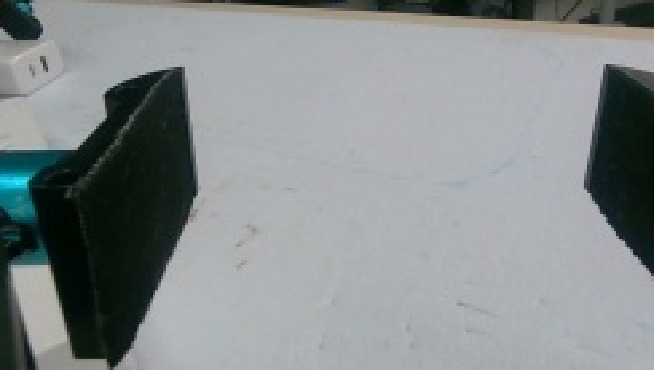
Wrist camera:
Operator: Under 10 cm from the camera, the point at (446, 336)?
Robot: no
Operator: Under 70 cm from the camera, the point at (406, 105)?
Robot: yes
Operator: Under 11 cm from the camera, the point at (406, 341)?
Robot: no
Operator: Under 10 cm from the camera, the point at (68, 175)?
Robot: yes
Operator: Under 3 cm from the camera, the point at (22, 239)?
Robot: no
